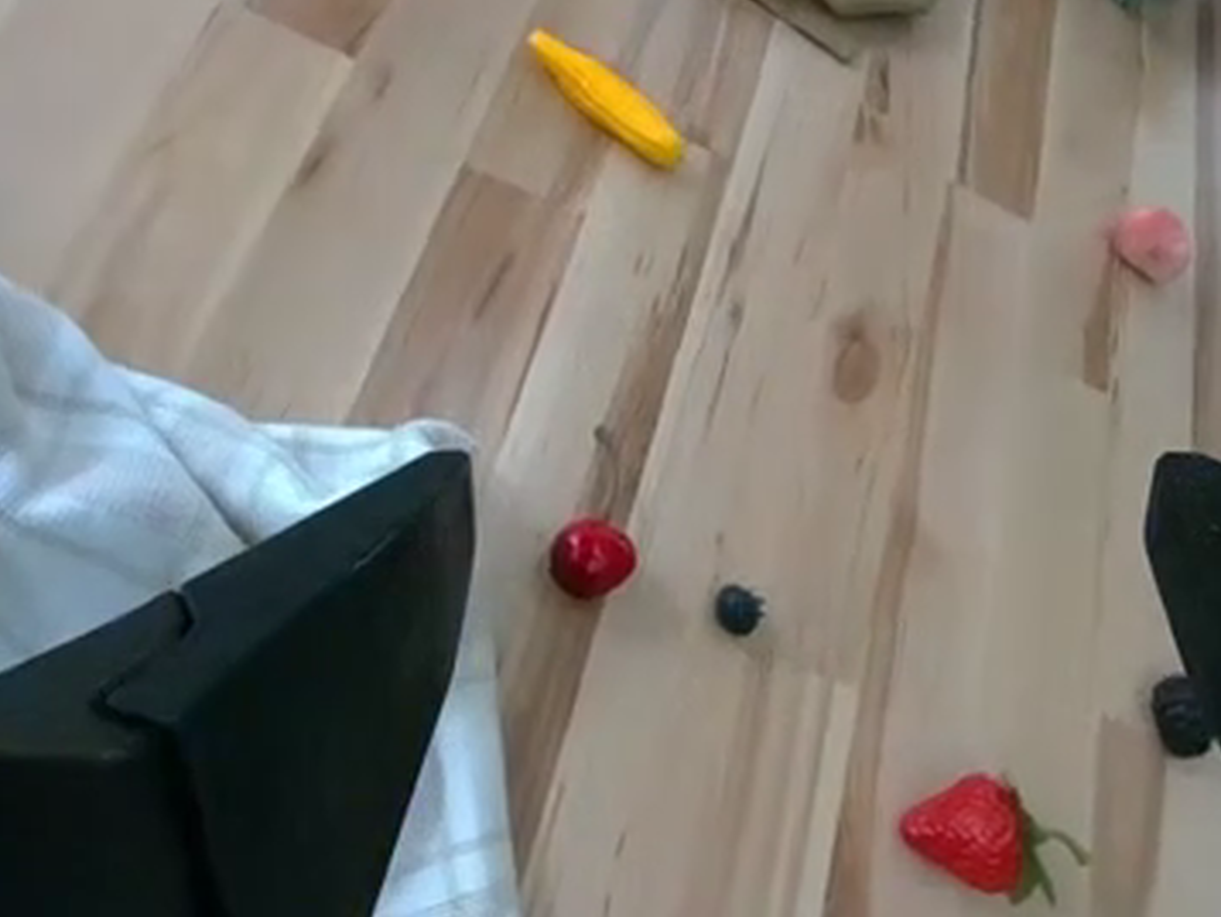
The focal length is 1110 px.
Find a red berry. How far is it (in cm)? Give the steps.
Position in the image: (596, 552)
Opposite edges: (548, 557), (634, 557)
Size in pixels = 634 - 548 = 86 px
Actual size ~ 2.4 cm
Distance from the camera = focal length * actual size / size in pixels = 1110 * 2.4 / 86 = 31.0 cm
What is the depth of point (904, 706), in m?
0.36
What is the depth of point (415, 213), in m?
0.35
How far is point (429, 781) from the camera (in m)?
0.28
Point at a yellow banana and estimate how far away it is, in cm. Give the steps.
Position in the image: (603, 97)
Opposite edges: (529, 37), (679, 157)
Size in pixels = sqrt((679 - 529)**2 + (157 - 37)**2) = 192 px
Actual size ~ 6.6 cm
Distance from the camera = focal length * actual size / size in pixels = 1110 * 6.6 / 192 = 38.2 cm
